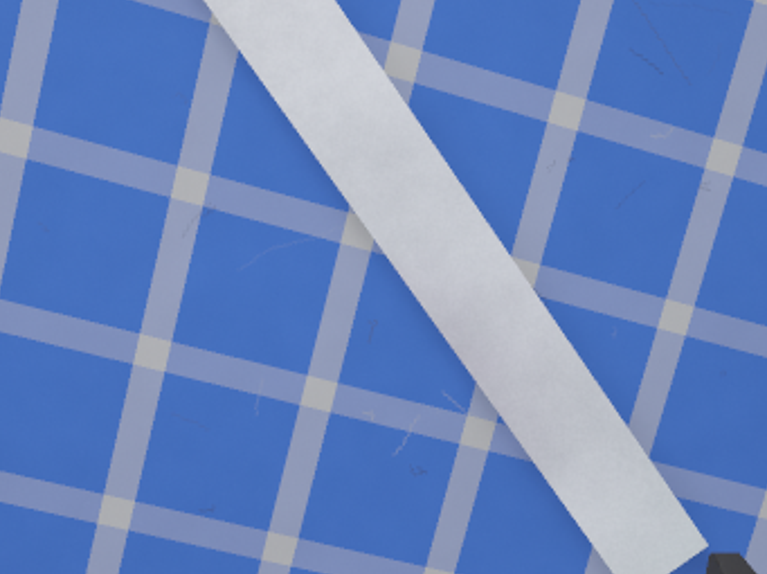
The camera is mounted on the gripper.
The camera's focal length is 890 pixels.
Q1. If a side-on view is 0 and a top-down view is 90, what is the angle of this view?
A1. About 87 degrees.

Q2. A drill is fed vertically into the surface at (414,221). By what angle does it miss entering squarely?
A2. About 0 degrees.

